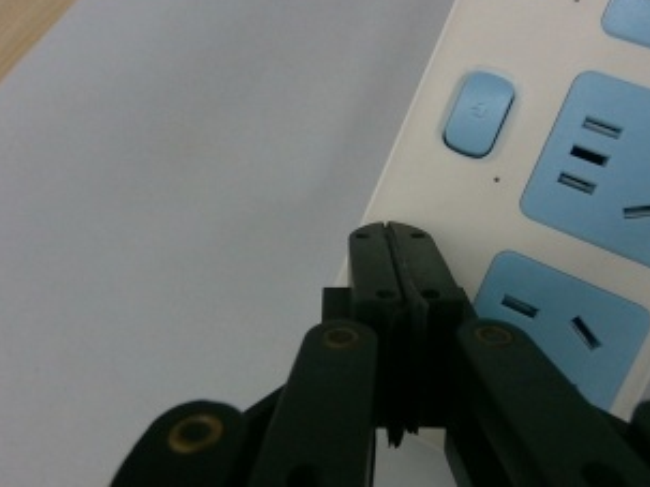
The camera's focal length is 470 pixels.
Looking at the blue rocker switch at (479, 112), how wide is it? About 11 mm.
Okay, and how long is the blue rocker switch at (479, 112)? 18 mm.
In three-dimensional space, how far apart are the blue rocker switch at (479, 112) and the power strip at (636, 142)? Looks like 33 mm.
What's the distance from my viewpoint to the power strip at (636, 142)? The depth is 96 mm.
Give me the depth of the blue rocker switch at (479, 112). The depth is 102 mm.
